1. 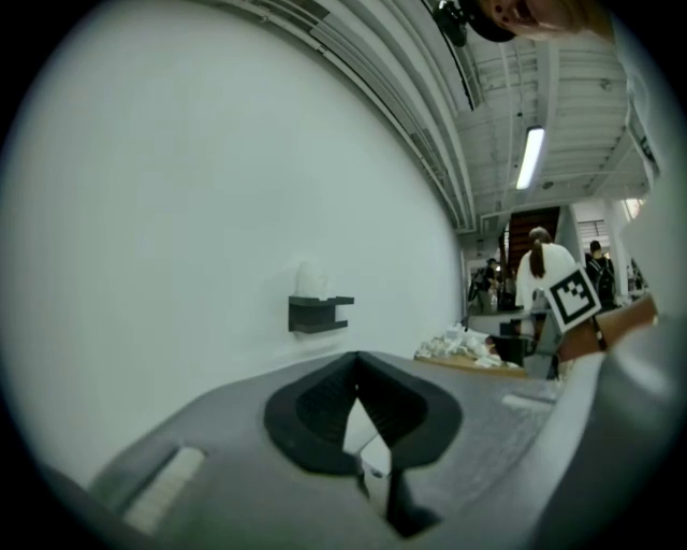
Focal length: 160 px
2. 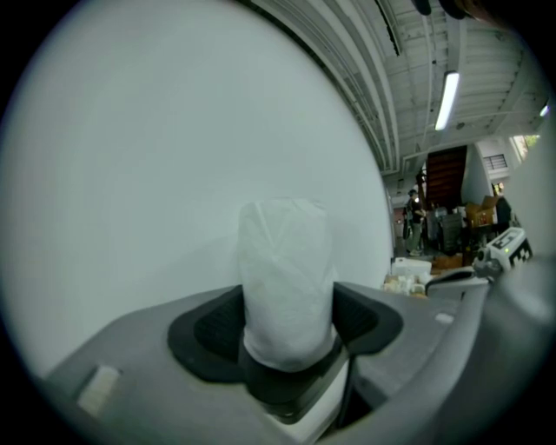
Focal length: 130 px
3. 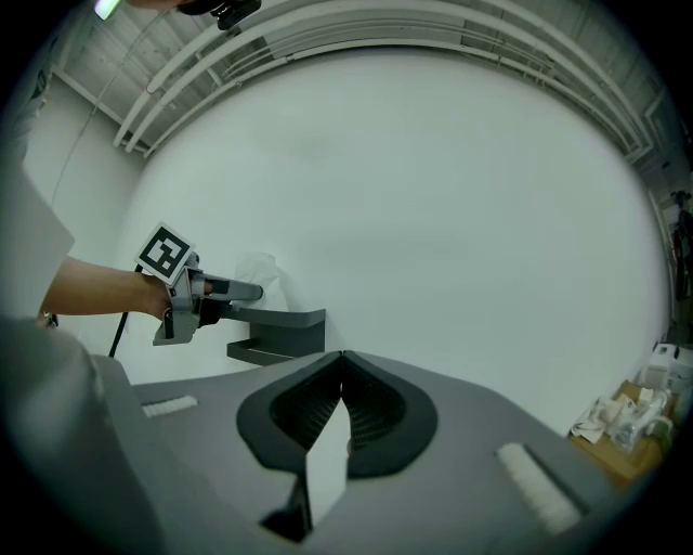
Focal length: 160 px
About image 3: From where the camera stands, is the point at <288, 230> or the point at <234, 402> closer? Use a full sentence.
Of the point at <288, 230> and the point at <234, 402>, the shallower in depth is the point at <234, 402>.
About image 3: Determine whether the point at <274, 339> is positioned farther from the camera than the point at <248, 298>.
Yep
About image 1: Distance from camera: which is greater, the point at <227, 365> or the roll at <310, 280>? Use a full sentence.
Comparing the roll at <310, 280> and the point at <227, 365>, the more distant object is the roll at <310, 280>.
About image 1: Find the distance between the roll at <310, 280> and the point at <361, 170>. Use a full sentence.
The roll at <310, 280> and the point at <361, 170> sit about 67cm from each other.
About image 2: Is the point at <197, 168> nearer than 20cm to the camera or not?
Yep
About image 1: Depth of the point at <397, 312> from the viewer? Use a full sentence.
The z-distance from the camera to the point at <397, 312> is 96cm.
